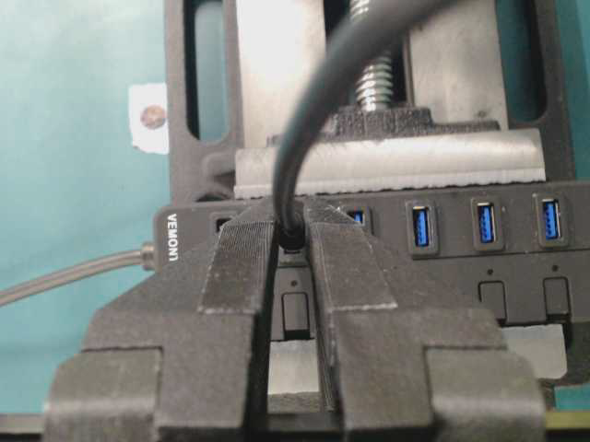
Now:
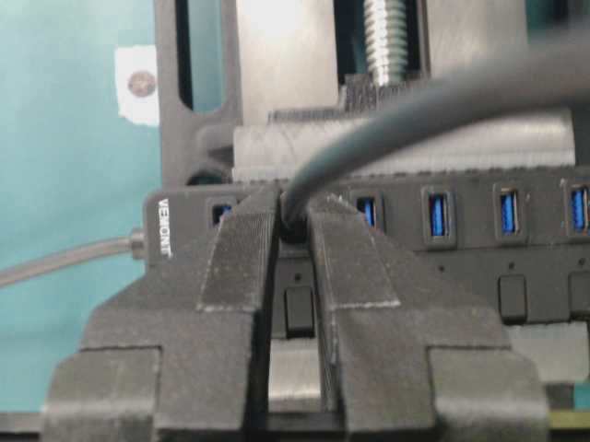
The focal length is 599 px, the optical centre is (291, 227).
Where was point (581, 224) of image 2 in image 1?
[554, 234]
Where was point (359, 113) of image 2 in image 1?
[349, 137]
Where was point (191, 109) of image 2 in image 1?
[198, 138]
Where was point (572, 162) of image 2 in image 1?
[542, 178]
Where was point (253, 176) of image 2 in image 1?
[254, 193]
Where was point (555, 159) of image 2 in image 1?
[527, 176]
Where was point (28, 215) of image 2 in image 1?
[46, 238]
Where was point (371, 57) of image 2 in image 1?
[360, 89]
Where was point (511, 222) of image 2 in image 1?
[489, 232]
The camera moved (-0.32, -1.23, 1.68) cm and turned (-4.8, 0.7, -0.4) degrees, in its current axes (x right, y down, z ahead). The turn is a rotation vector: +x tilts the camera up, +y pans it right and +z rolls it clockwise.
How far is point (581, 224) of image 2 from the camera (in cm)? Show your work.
Match in image 1: (554, 234)
Lens distortion: small
Corrected for the turn = (554, 234) rotated by (4.8, -0.7, 0.4) degrees = (546, 186)
Shift in y = 186 − 224 = -38 px
Pixels from centre = 186 − 227 = -41 px
Depth = (focal length × move down − pixels from centre × move ahead) ÷ shift = (599 × (-1.23) − (-41) × 1.68) ÷ (-38) = (-736.77 − (-68.88)) ÷ (-38) = -667.89 ÷ (-38) = 17.6 cm
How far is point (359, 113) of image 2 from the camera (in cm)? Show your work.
Match in image 1: (349, 137)
Lens distortion: small
Corrected for the turn = (349, 137) rotated by (4.8, -0.7, 0.4) degrees = (343, 85)
Shift in y = 85 − 113 = -28 px
Pixels from centre = 85 − 227 = -142 px
Depth = (focal length × move down − pixels from centre × move ahead) ÷ shift = (599 × (-1.23) − (-142) × 1.68) ÷ (-28) = (-736.77 − (-238.56)) ÷ (-28) = -498.21 ÷ (-28) = 17.8 cm
